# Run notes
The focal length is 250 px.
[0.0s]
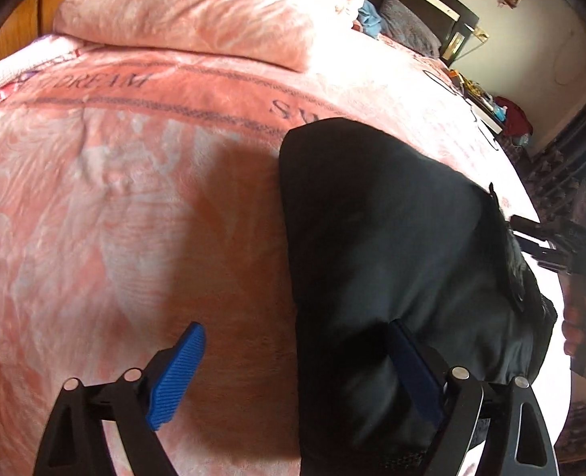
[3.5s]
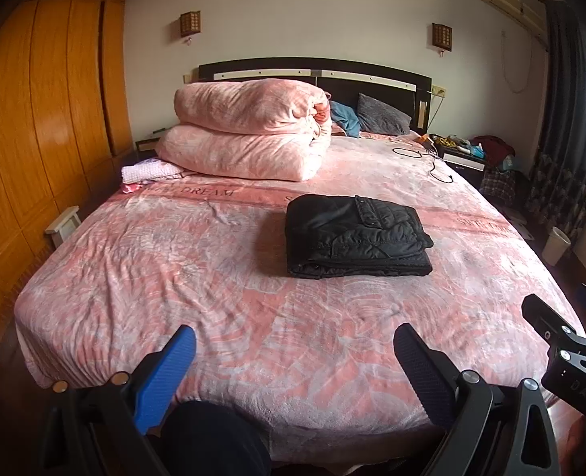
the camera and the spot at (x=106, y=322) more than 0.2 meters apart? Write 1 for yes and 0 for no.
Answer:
1
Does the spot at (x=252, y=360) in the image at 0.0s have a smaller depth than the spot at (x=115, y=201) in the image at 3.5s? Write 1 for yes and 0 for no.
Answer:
1
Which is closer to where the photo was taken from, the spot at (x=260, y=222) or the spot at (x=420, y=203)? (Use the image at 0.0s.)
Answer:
the spot at (x=420, y=203)
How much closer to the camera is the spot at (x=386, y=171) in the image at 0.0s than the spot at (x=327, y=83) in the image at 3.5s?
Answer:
1.574 meters
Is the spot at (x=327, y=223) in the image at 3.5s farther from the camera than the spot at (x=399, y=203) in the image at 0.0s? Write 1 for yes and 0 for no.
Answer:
1
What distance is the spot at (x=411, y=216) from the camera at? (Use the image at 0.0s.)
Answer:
0.132 meters
